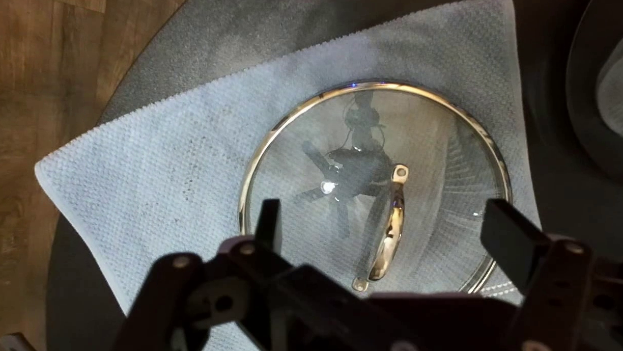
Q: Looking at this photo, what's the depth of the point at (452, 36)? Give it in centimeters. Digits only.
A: 30.7
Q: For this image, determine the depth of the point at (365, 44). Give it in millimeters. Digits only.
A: 315
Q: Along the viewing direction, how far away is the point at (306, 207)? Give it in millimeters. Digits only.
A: 331
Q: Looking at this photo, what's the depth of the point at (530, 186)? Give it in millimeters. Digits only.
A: 335
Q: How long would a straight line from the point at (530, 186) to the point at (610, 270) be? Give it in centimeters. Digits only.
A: 24.6
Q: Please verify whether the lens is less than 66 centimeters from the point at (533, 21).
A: Yes.
